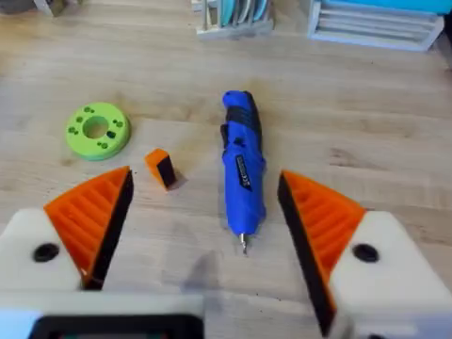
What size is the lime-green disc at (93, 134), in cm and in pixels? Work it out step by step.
Actual size ≈ 8.7 cm
Endpoints: (76, 153), (119, 109)
Size in the image = √((119 - 76)² + (153 - 109)²) = 62 px
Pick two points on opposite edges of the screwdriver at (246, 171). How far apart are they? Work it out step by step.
Actual size ≈ 4.9 cm
Endpoints: (224, 173), (262, 170)
Size in the image = √((262 - 224)² + (173 - 170)²) = 38 px
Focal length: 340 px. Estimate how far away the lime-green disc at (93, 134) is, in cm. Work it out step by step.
Distance from the camera = focal length × actual size / size in the image = 340 × 8.7 / 62 = 47.7 cm
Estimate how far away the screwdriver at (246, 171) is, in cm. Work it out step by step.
Distance from the camera = focal length × actual size / size in the image = 340 × 4.9 / 38 = 43.8 cm
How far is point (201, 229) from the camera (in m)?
0.45
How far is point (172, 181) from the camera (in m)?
0.46
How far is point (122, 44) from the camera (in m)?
0.58
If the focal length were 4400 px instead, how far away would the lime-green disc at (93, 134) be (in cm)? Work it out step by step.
Distance from the camera = focal length × actual size / size in the image = 4400 × 8.7 / 62 = 617.4 cm
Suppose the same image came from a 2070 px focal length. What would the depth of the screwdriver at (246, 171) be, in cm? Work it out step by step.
Distance from the camera = focal length × actual size / size in the image = 2070 × 4.9 / 38 = 266.9 cm
